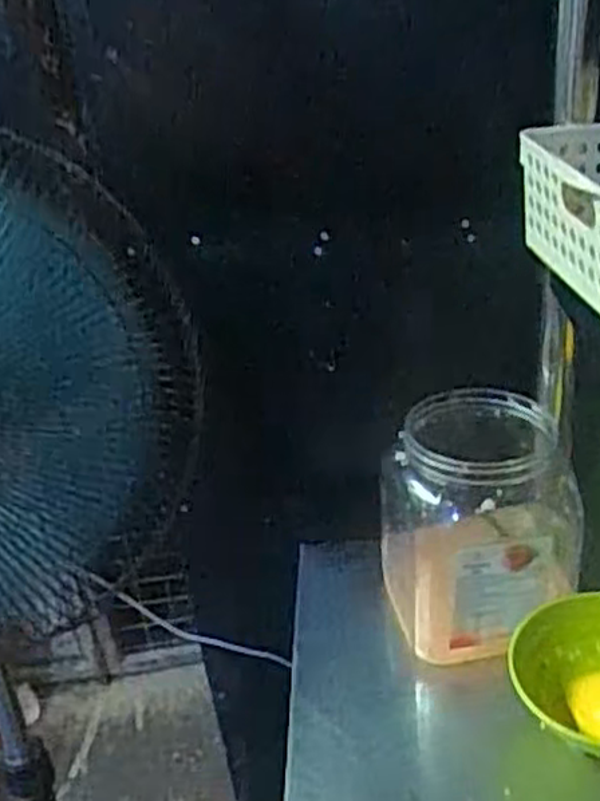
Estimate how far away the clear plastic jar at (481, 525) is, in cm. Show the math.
Endpoints: (481, 386), (481, 660)
Real size ≈ 21.4 cm
Size in the image = 660 − 386 = 274 px
Focal length ≈ 920 px
Distance = focal length × real size / size in the image = 920 × 21.4 / 274 = 71.9 cm
